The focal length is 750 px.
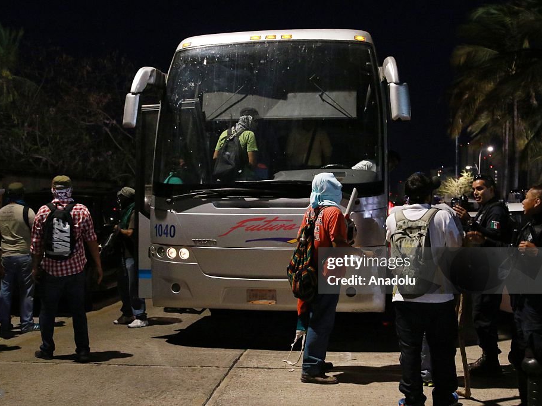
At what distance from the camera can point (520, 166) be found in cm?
3821

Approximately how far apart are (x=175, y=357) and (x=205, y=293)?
2.41ft

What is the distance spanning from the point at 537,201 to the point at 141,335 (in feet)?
17.2

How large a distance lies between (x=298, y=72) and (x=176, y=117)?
1.40 meters

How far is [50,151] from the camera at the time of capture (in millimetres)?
28212

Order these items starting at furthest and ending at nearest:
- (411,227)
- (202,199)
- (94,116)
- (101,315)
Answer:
(94,116) → (101,315) → (202,199) → (411,227)

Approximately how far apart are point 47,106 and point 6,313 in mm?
21507

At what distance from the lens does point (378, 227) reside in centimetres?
779

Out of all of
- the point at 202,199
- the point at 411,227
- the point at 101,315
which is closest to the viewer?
the point at 411,227

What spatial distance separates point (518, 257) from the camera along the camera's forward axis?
541 centimetres

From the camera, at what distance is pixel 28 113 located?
92.8ft

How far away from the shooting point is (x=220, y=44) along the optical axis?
326 inches

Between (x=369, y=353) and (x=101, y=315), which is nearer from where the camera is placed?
(x=369, y=353)

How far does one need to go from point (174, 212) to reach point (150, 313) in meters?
3.35

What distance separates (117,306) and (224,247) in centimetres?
452

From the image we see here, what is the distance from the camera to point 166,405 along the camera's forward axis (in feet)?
19.2

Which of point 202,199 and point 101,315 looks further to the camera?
point 101,315

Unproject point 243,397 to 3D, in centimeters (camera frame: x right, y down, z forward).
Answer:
(-23, 158, 606)

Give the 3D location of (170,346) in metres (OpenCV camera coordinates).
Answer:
(-1.12, 1.59, 8.31)

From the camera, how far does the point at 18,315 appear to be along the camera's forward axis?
10.9 metres

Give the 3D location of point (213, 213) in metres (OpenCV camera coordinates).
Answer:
(-0.59, 0.11, 7.80)

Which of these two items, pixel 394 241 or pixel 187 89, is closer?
pixel 394 241

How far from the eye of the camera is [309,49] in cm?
816
